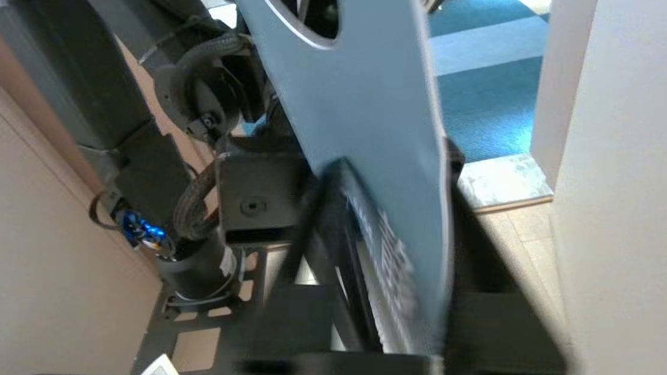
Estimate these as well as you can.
(1) I want to know how far pixel (590, 159) is from pixel (527, 126). Measure in inches.
Solution: Measured in 3D, the distance from pixel (590, 159) to pixel (527, 126) is 28.5 inches.
(2) Which one is more in the foreground, pixel (159, 226) or pixel (51, 338)?
Solution: Out of pixel (159, 226) and pixel (51, 338), closest to the camera is pixel (159, 226).
(3) Is pixel (53, 231) nearer than 20 inches to the camera or not?
Solution: No
(4) Which is more close to camera, pixel (584, 94) or pixel (527, 126)?
Solution: Of pixel (584, 94) and pixel (527, 126), the one in front from the camera's view is pixel (584, 94).
